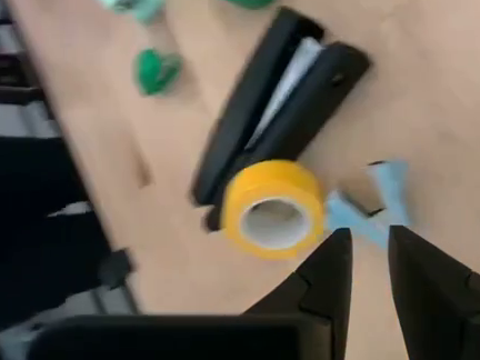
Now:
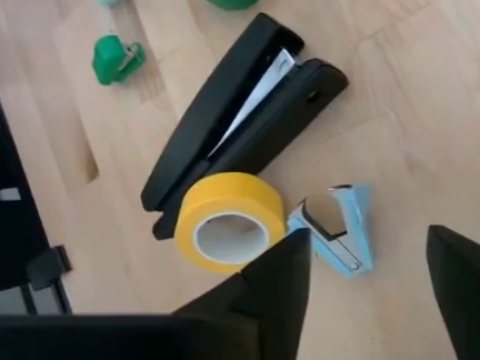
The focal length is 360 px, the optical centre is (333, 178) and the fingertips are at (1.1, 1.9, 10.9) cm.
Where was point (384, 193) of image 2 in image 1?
[418, 165]
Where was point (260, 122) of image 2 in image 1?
[292, 111]
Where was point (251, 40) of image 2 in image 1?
[275, 34]
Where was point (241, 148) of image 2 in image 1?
[277, 137]
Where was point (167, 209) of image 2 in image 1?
[215, 202]
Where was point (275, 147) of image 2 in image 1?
[308, 132]
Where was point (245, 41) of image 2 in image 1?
[269, 36]
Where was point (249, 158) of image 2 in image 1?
[285, 145]
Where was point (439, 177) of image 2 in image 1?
[471, 142]
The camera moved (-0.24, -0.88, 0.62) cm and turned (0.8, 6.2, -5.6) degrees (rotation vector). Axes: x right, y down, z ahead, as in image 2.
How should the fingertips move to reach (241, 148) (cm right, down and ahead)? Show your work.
Same point in image 1: (277, 137)
Lens distortion: small
Without the rotation = (277, 137) rotated by (-0.8, -6.2, 5.6) degrees = (241, 134)
Shift in y = 134 − 148 = -14 px
Pixels from centre = 134 − 178 = -44 px
Depth = (focal length × move down − pixels from centre × move ahead) / shift = (360 × (-0.88) − (-44) × 0.62) / (-14) = (-316.8 − (-27.28)) / (-14) = -289.52 / (-14) = 20.7 cm
Right of the camera = (x − centre x) × depth / focal length = (241 − 333) × 20.7 / 360 = -5.3 cm
Down from the camera = (y − centre y) × depth / focal length = (148 − 178) × 20.7 / 360 = -1.7 cm
Offset = (right, down, depth) − fingertips = (-5.3, -1.7, 20.7) − (1.1, 1.9, 10.9) = (-6.4, -3.6, 9.8) cm
Would the fingertips close on that exact spot? no
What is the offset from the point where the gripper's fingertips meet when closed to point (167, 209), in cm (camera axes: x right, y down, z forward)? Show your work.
Same point in image 1: (215, 202)
Lens distortion: small
Without the rotation = (215, 202) rotated by (-0.8, -6.2, 5.6) degrees = (168, 194)
Shift in y = 194 − 209 = -15 px
Pixels from centre = 194 − 178 = 16 px
Depth = (focal length × move down − pixels from centre × move ahead) / shift = (360 × (-0.88) − 16 × 0.62) / (-15) = (-316.8 − 9.92) / (-15) = -326.72 / (-15) = 21.8 cm
Right of the camera = (x − centre x) × depth / focal length = (167 − 333) × 21.8 / 360 = -10.1 cm
Down from the camera = (y − centre y) × depth / focal length = (209 − 178) × 21.8 / 360 = 1.9 cm
Offset = (right, down, depth) − fingertips = (-10.1, 1.9, 21.8) − (1.1, 1.9, 10.9) = (-11.2, 0.0, 10.9) cm
Would the fingertips close on that exact spot? no
